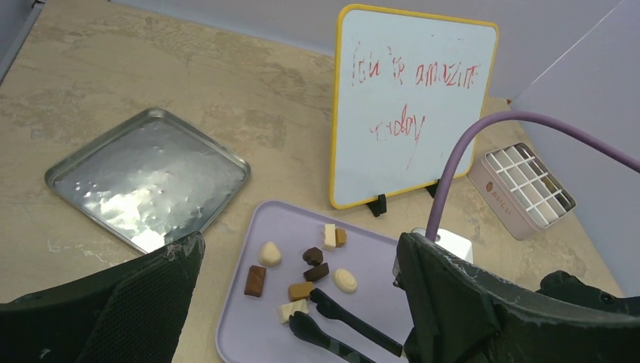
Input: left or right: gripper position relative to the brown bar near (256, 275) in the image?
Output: Right
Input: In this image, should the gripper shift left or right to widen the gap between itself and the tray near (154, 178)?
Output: Right
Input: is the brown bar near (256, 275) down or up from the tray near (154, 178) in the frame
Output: Down
